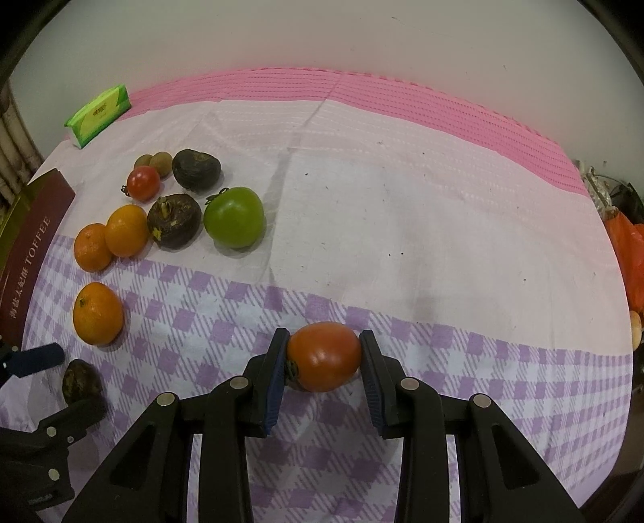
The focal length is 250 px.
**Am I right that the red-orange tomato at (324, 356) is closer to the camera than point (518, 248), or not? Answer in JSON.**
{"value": true}

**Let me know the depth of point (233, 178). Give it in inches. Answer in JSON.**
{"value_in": 7.1}

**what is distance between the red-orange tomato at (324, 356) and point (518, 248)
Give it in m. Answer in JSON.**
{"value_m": 0.186}

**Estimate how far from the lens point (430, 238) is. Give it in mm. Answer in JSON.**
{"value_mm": 159}

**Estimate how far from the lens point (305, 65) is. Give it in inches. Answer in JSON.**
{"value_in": 12.4}

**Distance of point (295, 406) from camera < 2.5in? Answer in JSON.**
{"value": false}

